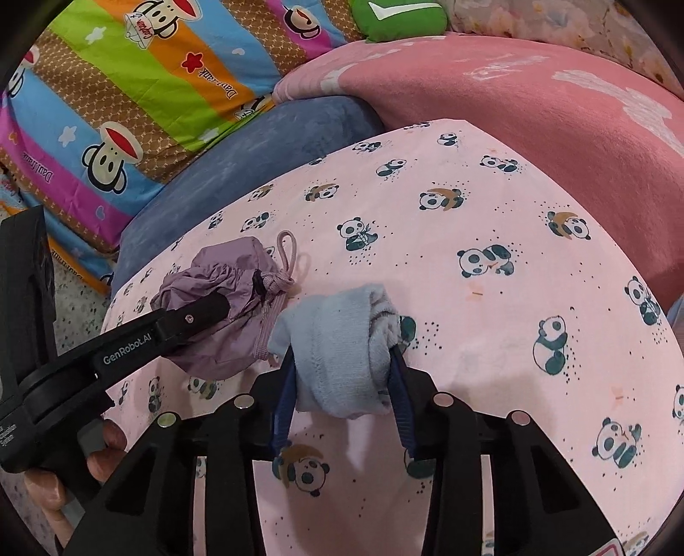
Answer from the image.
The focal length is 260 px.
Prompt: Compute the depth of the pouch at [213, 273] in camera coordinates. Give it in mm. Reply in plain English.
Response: Looks like 161 millimeters.

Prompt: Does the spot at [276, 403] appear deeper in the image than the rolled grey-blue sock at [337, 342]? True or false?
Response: False.

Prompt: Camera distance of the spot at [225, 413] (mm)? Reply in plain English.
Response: 69 millimeters or so.

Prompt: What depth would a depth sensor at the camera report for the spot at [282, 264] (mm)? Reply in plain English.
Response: Around 203 millimeters.

